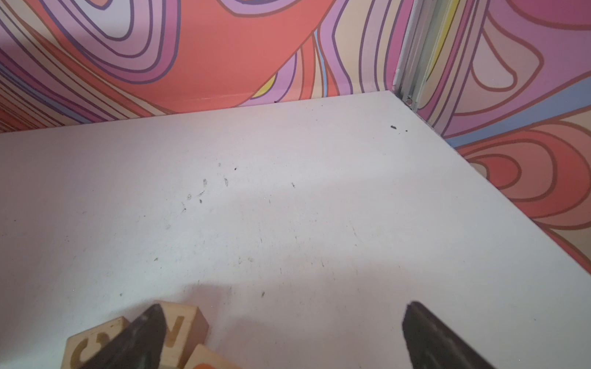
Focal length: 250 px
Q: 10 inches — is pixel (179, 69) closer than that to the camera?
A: no
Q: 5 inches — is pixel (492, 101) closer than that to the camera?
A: no
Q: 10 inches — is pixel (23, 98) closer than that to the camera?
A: no
